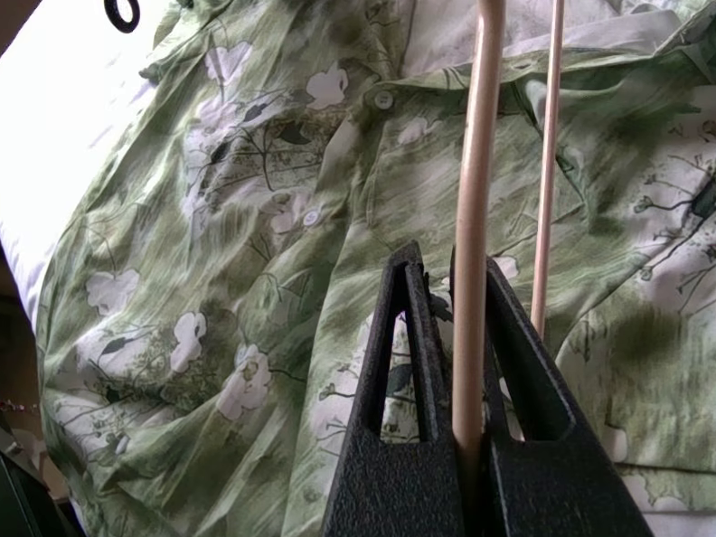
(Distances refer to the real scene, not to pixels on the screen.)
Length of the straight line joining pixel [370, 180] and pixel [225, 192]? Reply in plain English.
Around 0.127 m.
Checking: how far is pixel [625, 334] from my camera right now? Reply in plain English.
I'd say 0.268 m.
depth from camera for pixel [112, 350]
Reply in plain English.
I'd estimate 0.439 m.
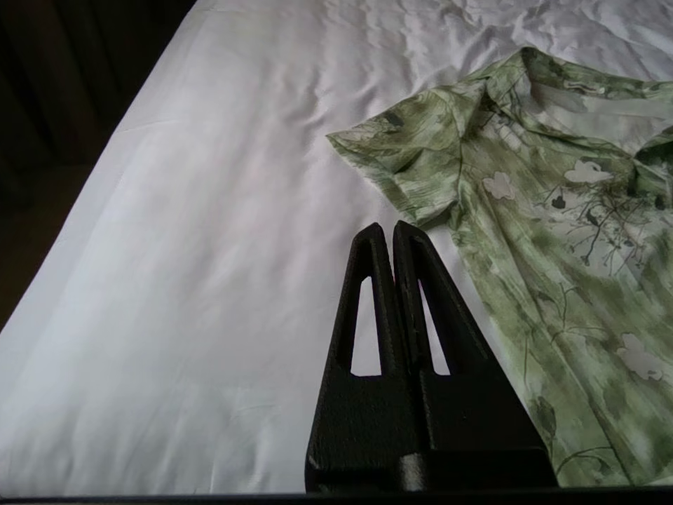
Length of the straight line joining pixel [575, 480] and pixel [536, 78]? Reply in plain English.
Around 0.545 m.
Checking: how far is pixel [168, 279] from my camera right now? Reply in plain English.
I'd say 0.368 m.
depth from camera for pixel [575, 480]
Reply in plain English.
I'd estimate 0.317 m.
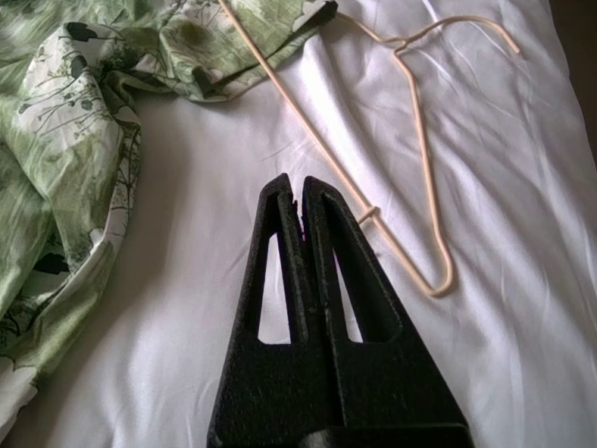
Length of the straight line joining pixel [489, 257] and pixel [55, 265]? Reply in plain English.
Around 0.276 m.
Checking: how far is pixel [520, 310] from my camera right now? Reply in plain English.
I'd say 0.306 m.
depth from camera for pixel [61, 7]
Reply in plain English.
I'd estimate 0.427 m.
